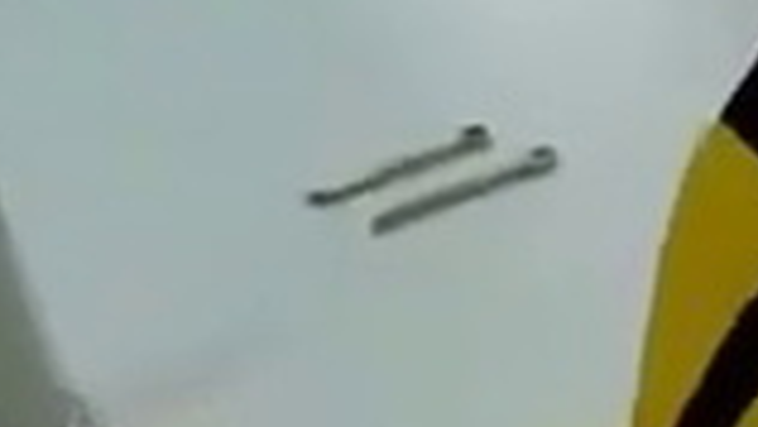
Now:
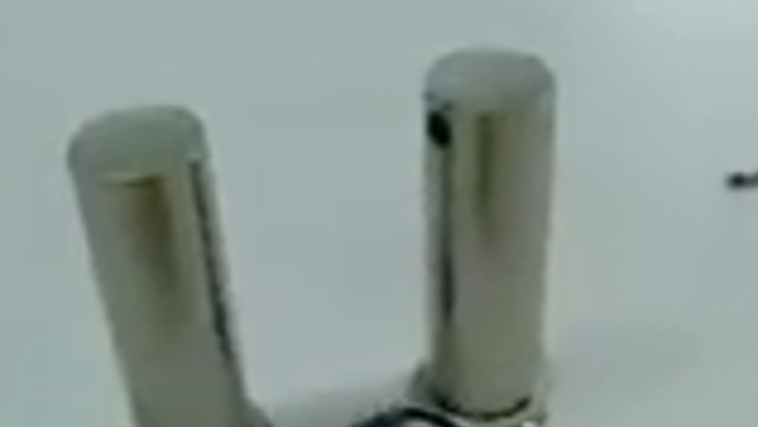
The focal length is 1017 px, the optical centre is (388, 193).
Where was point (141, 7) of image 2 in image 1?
out of view
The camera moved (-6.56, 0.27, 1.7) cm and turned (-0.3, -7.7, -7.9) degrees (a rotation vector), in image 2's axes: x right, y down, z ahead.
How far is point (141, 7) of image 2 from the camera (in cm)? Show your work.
In image 1: out of view, so can't triangulate
Depth by eye ≈ 33.9 cm
